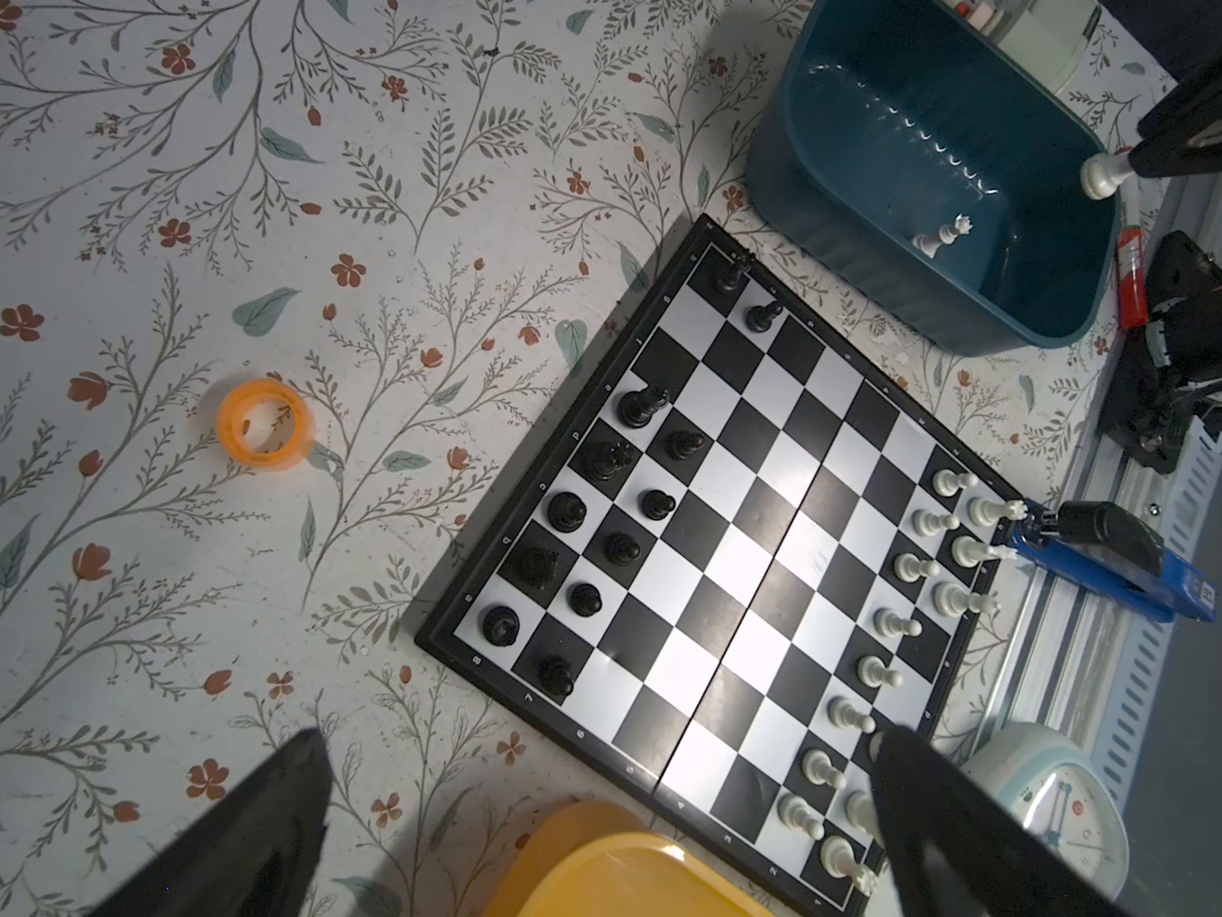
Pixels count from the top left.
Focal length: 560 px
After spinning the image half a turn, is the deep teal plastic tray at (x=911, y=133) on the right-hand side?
no
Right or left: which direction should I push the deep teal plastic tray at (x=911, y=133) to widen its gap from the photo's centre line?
right
